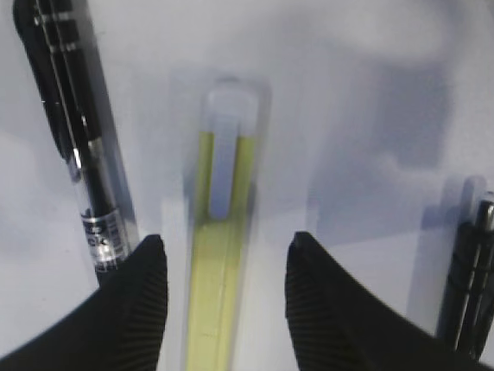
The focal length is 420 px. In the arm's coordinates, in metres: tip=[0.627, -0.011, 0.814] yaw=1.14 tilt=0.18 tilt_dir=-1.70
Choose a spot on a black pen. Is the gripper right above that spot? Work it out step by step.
Black pen: pixel (42, 6)
Going straight down, the gripper lands at: (226, 237)
Offset right in the image ≈ -0.048 m
Offset up in the image ≈ 0.062 m
Image right, in the arm's axes = (cos(yaw), sin(yaw)) = (cos(1.14), sin(1.14)) = (0.418, 0.909)
Image up, in the arm's axes = (-sin(yaw), cos(yaw)) = (-0.909, 0.418)
Move = offset right × image right + offset up × image up = -0.048 × (0.418, 0.909) + 0.062 × (-0.909, 0.418) = (-0.076, -0.018) m
Goal = tip + move = (0.627, -0.011) + (-0.076, -0.018) = (0.551, -0.029) m
Distance to move = √((-0.076)² + (-0.018)²) = 0.078 m
Lined up (within 0.02 m)? 0.078 ≥ 0.02, so no
